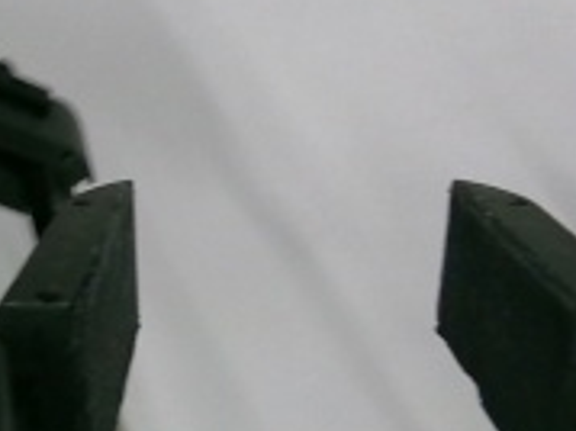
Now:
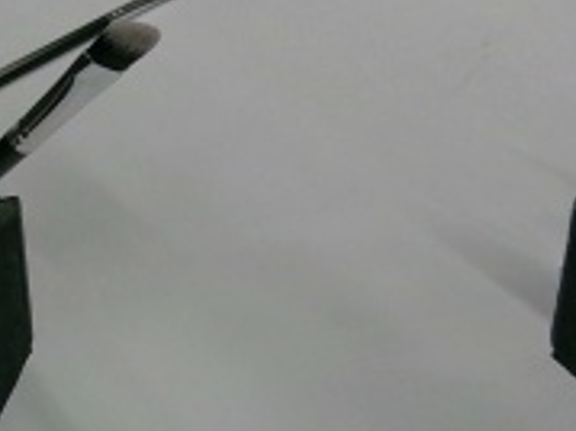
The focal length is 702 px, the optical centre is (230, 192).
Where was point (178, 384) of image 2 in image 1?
[249, 279]
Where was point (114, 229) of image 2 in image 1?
[210, 97]
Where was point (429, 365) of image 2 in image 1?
hidden
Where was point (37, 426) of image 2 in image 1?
hidden
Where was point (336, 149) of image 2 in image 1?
[461, 56]
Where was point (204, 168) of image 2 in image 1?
[315, 46]
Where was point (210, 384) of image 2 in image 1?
[280, 287]
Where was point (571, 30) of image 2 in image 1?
out of view
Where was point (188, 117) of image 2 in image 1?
out of view
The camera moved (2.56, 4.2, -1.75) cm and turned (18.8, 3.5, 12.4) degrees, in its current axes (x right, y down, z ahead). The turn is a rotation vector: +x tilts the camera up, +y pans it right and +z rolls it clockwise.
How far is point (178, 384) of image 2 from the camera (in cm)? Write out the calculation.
In image 1: (249, 279)
Lens distortion: small
Without the rotation = (249, 279) rotated by (-18.8, -3.5, -12.4) degrees = (253, 528)
Shift in y = 528 - 384 = 144 px
Pixels from centre = 528 - 192 = 336 px
Depth = (focal length * move down - pixels from centre * move ahead) / shift = (702 * 4.2 - 336 * (-1.75)) / 144 = (2948.4 - (-588)) / 144 = 3536.4 / 144 = 24.6 cm
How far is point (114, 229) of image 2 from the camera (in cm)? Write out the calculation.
In image 1: (210, 97)
Lens distortion: small
Without the rotation = (210, 97) rotated by (-18.8, -3.5, -12.4) degrees = (171, 339)
Shift in y = 339 - 229 = 110 px
Pixels from centre = 339 - 192 = 147 px
Depth = (focal length * move down - pixels from centre * move ahead) / shift = (702 * 4.2 - 147 * (-1.75)) / 110 = (2948.4 - (-257.25)) / 110 = 3205.65 / 110 = 29.1 cm
